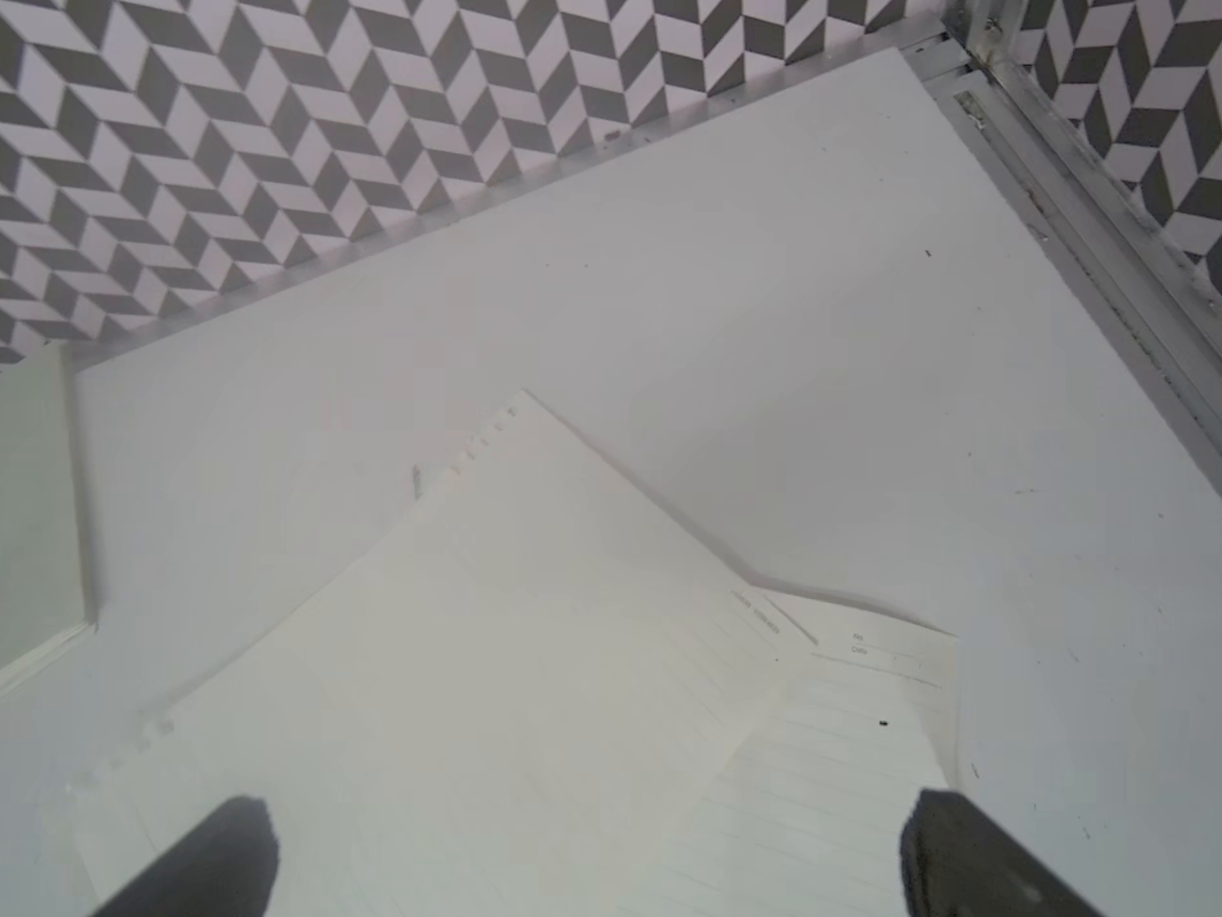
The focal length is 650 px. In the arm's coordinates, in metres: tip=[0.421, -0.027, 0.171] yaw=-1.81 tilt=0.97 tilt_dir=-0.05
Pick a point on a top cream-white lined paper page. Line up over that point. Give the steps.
Top cream-white lined paper page: at (484, 719)
Spot straight below the gripper: (654, 806)
Offset right in the image ≈ -0.064 m
Offset up in the image ≈ 0.028 m
Image right, in the arm's axes = (cos(yaw), sin(yaw)) = (cos(-1.81), sin(-1.81)) = (-0.237, -0.972)
Image up, in the arm's axes = (-sin(yaw), cos(yaw)) = (0.972, -0.237)
Move = offset right * image right + offset up * image up = -0.064 * (-0.237, -0.972) + 0.028 * (0.972, -0.237) = (0.042, 0.056) m
Goal = tip + move = (0.421, -0.027) + (0.042, 0.056) = (0.463, 0.029) m
Length of the move = sqrt(0.042^2 + 0.056^2) = 0.070 m
Already lined up (within 0.02 m)? 0.070 >= 0.02, so no
